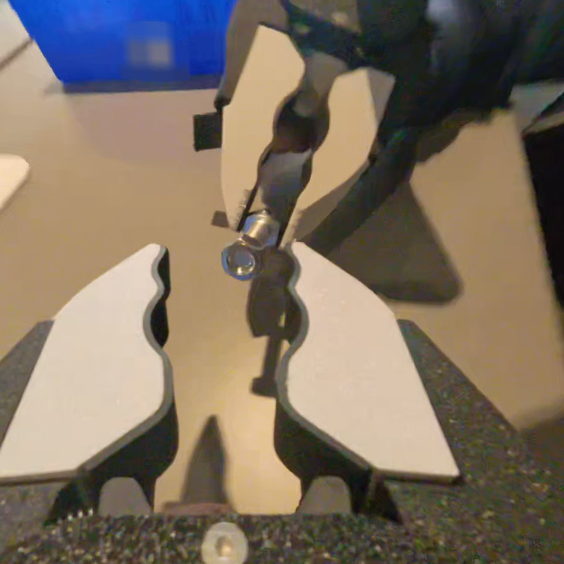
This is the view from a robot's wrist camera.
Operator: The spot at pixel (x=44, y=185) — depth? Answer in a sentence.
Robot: It's about 322 mm away.
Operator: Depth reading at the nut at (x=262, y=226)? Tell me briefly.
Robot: 177 mm.
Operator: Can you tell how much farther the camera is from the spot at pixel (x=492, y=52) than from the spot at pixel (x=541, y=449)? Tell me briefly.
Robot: 118 mm more distance.
